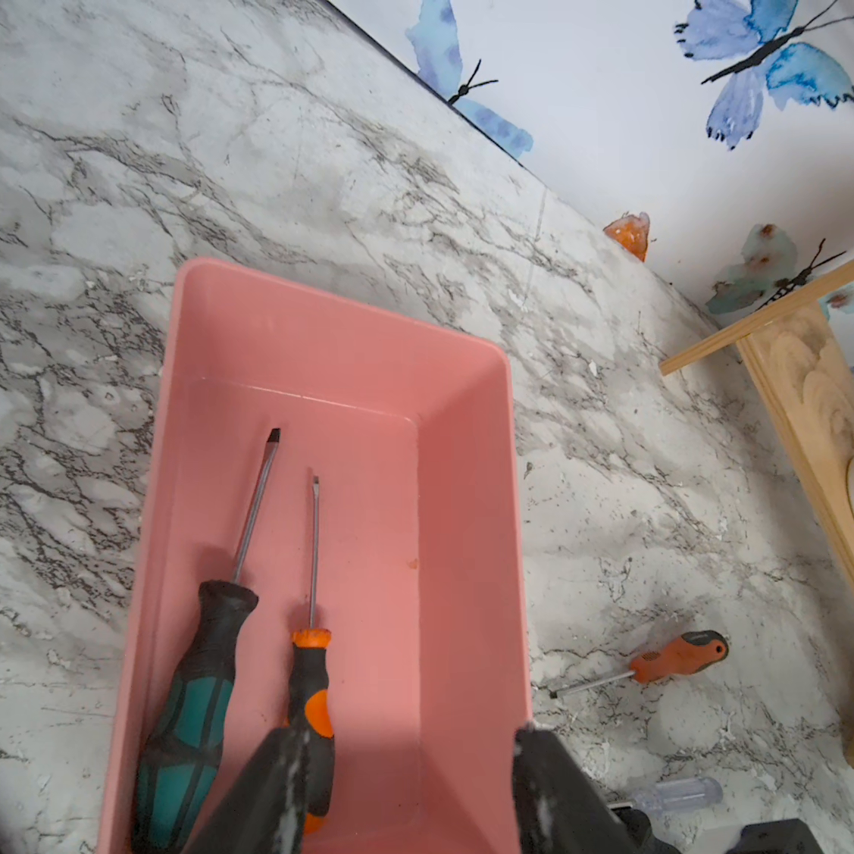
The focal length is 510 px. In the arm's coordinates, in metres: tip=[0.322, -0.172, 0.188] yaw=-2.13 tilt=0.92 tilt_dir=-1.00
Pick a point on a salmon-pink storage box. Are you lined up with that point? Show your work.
Salmon-pink storage box: at (469, 551)
Spot straight below the gripper: (238, 696)
Gap right in the image: about 0.101 m
Gap up in the image: about 0.063 m
Image right, in the arm's axes = (cos(yaw), sin(yaw)) = (cos(-2.13), sin(-2.13)) = (-0.531, -0.848)
Image up, in the arm's axes = (-sin(yaw), cos(yaw)) = (0.848, -0.531)
Move = gap right * image right + gap up * image up = 0.101 * (-0.531, -0.848) + 0.063 * (0.848, -0.531) = (0.000, -0.119) m
New position = tip + move = (0.322, -0.172) + (0.000, -0.119) = (0.322, -0.291) m
Distance to move = sqrt(0.000^2 + (-0.119)^2) = 0.119 m
Lined up (within 0.02 m)? 0.119 >= 0.02, so no
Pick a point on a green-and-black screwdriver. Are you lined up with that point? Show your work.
Green-and-black screwdriver: at (188, 723)
Spot straight below the gripper: (238, 696)
Gap right in the image: about -0.020 m
Gap up in the image: about -0.008 m
Image right, in the arm's axes = (cos(yaw), sin(yaw)) = (cos(-2.13), sin(-2.13)) = (-0.531, -0.848)
Image up, in the arm's axes = (-sin(yaw), cos(yaw)) = (0.848, -0.531)
Move = gap right * image right + gap up * image up = -0.020 * (-0.531, -0.848) + (-0.008) * (0.848, -0.531) = (0.004, 0.021) m
New position = tip + move = (0.322, -0.172) + (0.004, 0.021) = (0.326, -0.151) m
Distance to move = sqrt(0.004^2 + 0.021^2) = 0.021 m
Lined up (within 0.02 m)? 0.021 >= 0.02, so no
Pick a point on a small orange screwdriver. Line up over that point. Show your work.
Small orange screwdriver: at (675, 654)
Spot straight below the gripper: (238, 696)
Gap right in the image: about 0.298 m
Gap up in the image: about 0.016 m
Image right, in the arm's axes = (cos(yaw), sin(yaw)) = (cos(-2.13), sin(-2.13)) = (-0.531, -0.848)
Image up, in the arm's axes = (-sin(yaw), cos(yaw)) = (0.848, -0.531)
Move = gap right * image right + gap up * image up = 0.298 * (-0.531, -0.848) + 0.016 * (0.848, -0.531) = (-0.145, -0.261) m
New position = tip + move = (0.322, -0.172) + (-0.145, -0.261) = (0.177, -0.433) m
Distance to move = sqrt((-0.145)^2 + (-0.261)^2) = 0.299 m
Lined up before the move (within 0.02 m)? 0.299 >= 0.02, so no
